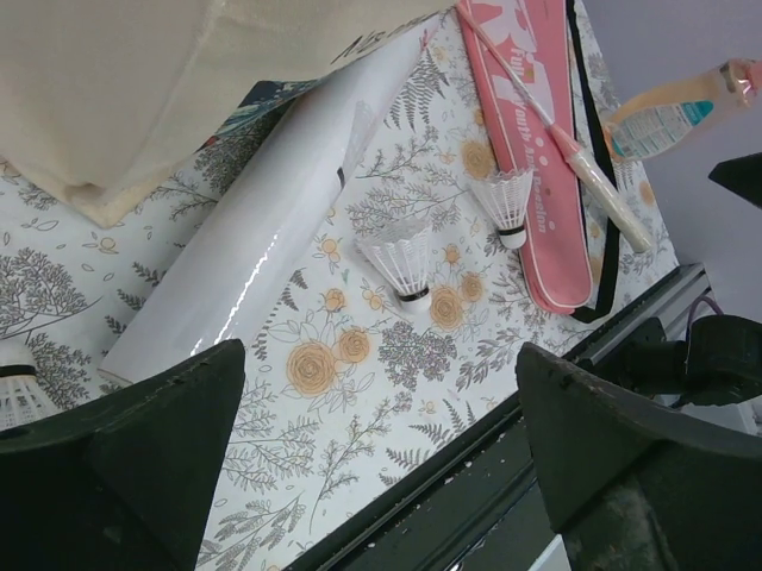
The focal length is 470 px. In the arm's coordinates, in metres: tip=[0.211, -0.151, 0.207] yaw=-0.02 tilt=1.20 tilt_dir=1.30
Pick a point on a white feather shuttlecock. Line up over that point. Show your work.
White feather shuttlecock: pixel (25, 405)
Spot straight below the gripper: (217, 380)
Error right in the image ≈ -0.100 m
Error up in the image ≈ -0.018 m
Image right, in the arm's axes = (cos(yaw), sin(yaw)) = (cos(-0.02), sin(-0.02)) = (1.000, -0.020)
Image up, in the arm's axes = (-sin(yaw), cos(yaw)) = (0.020, 1.000)
Move = error right * image right + error up * image up = -0.100 * (1.000, -0.020) + (-0.018) * (0.020, 1.000) = (-0.100, -0.016) m
New position = tip + move = (0.211, -0.151) + (-0.100, -0.016) = (0.111, -0.167) m
Distance to move = sqrt((-0.100)^2 + (-0.016)^2) = 0.101 m
Already lined up (within 0.02 m)? 0.101 >= 0.02, so no
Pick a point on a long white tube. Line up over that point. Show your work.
Long white tube: pixel (218, 294)
Spot straight below the gripper: (217, 380)
Error right in the image ≈ -0.019 m
Error up in the image ≈ 0.045 m
Image right, in the arm's axes = (cos(yaw), sin(yaw)) = (cos(-0.02), sin(-0.02)) = (1.000, -0.020)
Image up, in the arm's axes = (-sin(yaw), cos(yaw)) = (0.020, 1.000)
Move = error right * image right + error up * image up = -0.019 * (1.000, -0.020) + 0.045 * (0.020, 1.000) = (-0.018, 0.045) m
New position = tip + move = (0.211, -0.151) + (-0.018, 0.045) = (0.193, -0.106) m
Distance to move = sqrt((-0.018)^2 + 0.045^2) = 0.048 m
Already lined up (within 0.02 m)? 0.048 >= 0.02, so no
